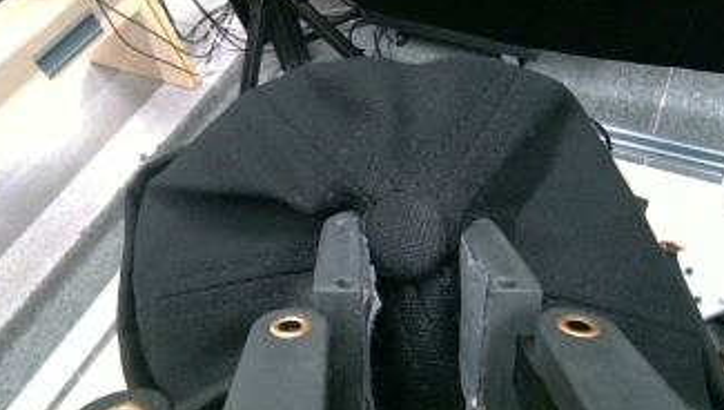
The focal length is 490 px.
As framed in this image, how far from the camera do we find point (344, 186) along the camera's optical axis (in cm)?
10.9

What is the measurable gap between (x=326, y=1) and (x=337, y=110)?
70.65 inches

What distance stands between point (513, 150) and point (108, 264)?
4.823ft

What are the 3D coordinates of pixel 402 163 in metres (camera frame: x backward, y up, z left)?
(-0.113, 0.010, -0.009)

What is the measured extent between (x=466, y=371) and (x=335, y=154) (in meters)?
0.058

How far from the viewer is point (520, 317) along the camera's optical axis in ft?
0.254

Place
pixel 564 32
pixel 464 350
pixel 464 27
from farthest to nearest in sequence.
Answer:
pixel 464 27, pixel 564 32, pixel 464 350

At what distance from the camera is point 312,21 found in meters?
1.472

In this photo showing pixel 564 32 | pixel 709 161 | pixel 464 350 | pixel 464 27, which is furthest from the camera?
pixel 464 27

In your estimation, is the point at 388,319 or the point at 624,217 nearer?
the point at 388,319

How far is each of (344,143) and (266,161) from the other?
0.067 feet

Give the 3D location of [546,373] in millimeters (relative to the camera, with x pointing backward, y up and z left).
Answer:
(-67, -24, -26)

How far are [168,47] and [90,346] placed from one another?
38.22 inches

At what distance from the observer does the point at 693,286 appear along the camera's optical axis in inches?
12.63

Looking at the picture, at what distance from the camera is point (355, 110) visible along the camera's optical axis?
0.130 m

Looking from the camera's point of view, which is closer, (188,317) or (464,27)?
(188,317)

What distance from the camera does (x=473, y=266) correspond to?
0.284ft

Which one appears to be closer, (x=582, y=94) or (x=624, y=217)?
(x=624, y=217)

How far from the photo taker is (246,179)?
12.0 centimetres

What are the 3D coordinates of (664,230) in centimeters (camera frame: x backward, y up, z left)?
(-47.8, -2.6, -30.0)

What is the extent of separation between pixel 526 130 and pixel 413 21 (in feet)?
5.111

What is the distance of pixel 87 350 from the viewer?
1.208 meters

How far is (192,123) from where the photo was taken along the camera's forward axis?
1612mm
